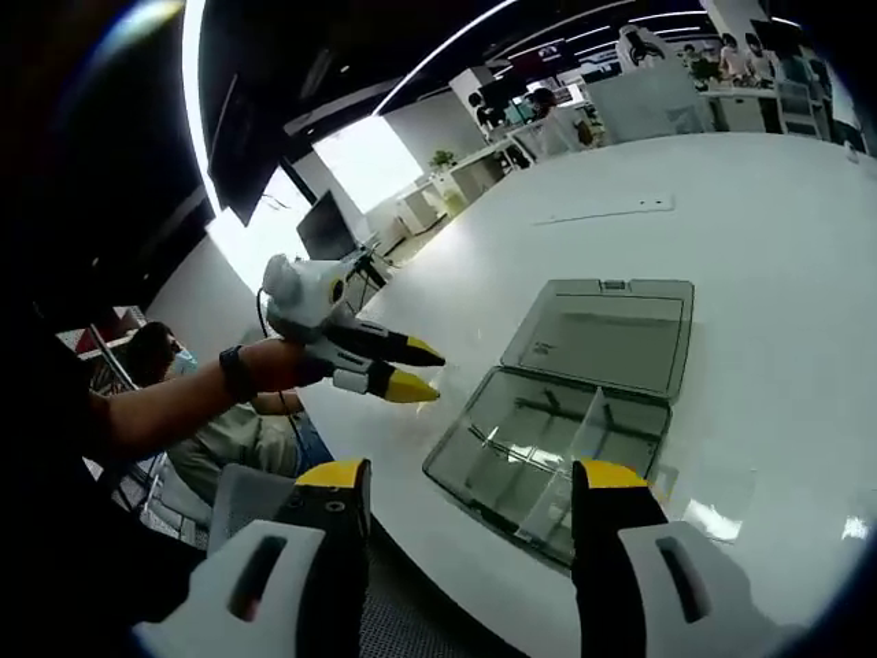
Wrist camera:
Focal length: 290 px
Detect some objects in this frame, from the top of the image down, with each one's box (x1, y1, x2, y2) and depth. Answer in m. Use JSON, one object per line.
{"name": "black monitor", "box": [480, 71, 528, 111], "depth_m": 2.884}
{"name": "white office chair", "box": [510, 114, 585, 162], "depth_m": 1.692}
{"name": "green potted plant", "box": [430, 149, 455, 171], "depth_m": 3.969}
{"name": "black monitor", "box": [297, 192, 358, 260], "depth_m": 0.879}

